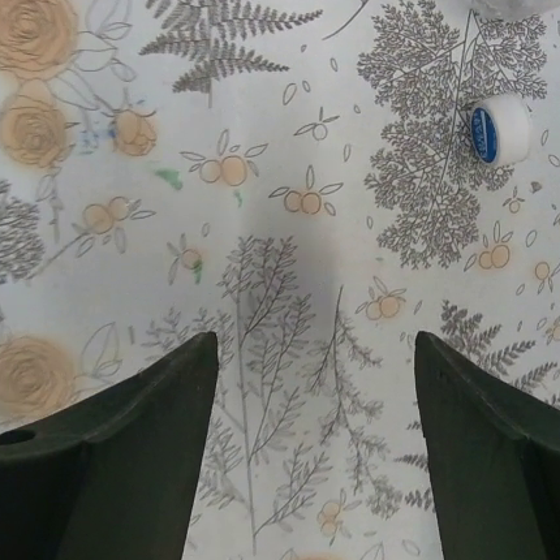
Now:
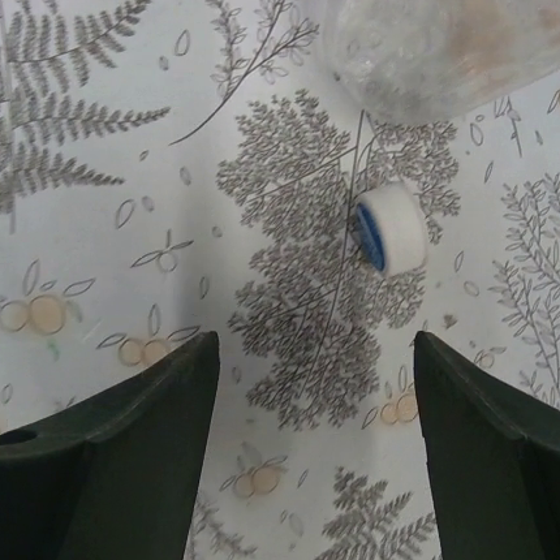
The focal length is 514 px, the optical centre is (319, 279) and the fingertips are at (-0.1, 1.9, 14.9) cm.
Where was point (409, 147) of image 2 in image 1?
[507, 42]
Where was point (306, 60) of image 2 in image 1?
out of view
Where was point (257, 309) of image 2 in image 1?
[386, 171]
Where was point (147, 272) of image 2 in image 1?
[305, 140]
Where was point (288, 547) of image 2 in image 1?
[405, 361]
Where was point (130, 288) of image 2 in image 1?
[293, 152]
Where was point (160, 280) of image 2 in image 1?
[315, 146]
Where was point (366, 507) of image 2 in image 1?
[466, 334]
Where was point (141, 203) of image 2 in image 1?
[301, 86]
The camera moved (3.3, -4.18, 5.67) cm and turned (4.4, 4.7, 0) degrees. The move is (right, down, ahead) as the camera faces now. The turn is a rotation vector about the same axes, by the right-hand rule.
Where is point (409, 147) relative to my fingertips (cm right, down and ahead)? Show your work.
Same point in image 1: (507, 42)
Lens distortion: too large to triangulate
Estimated depth: about 19.1 cm
Right of the camera = (x - centre x) * depth / focal length = (409 - 319) * 19.1 / 514 = 3.3 cm
Down from the camera = (y - centre y) * depth / focal length = (147 - 279) * 19.1 / 514 = -4.9 cm
Offset = (right, down, depth) - fingertips = (3.3, -4.9, 19.1) - (-0.1, 1.9, 14.9) = (3.4, -6.8, 4.2) cm
Between the fingers? no
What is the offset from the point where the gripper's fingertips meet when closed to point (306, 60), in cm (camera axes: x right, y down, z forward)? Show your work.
Same point in image 1: out of view, so can't triangulate
Estimated depth: about 18.0 cm
Right of the camera = (x - centre x) * depth / focal length = (306 - 319) * 18.0 / 514 = -0.5 cm
Down from the camera = (y - centre y) * depth / focal length = (60 - 279) * 18.0 / 514 = -7.7 cm
Offset = (right, down, depth) - fingertips = (-0.5, -7.7, 18.0) - (-0.1, 1.9, 14.9) = (-0.4, -9.6, 3.1) cm
Between the fingers? no
